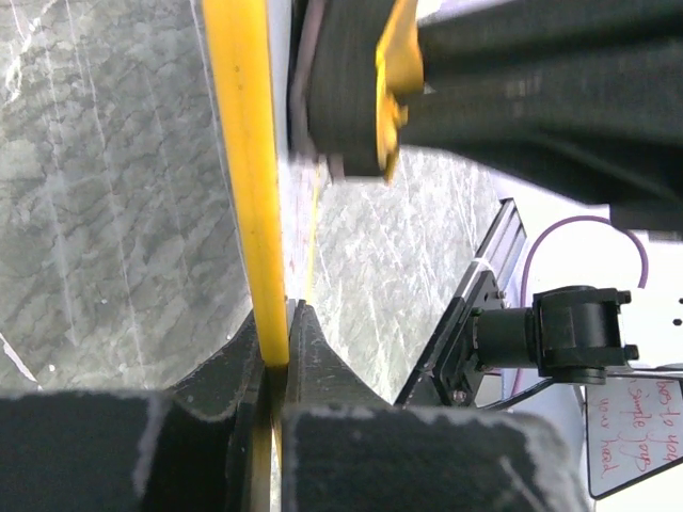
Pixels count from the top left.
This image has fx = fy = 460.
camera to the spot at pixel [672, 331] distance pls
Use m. About 0.387 metres.
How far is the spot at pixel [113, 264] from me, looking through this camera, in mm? It's 214 millimetres away.
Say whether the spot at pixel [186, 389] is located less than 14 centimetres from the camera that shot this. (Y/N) Y
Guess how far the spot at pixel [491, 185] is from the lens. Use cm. 66.5 centimetres, roughly.
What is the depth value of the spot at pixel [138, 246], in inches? It's about 8.9 inches away.
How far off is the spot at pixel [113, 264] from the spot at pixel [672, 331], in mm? That's roughly 417 millimetres.
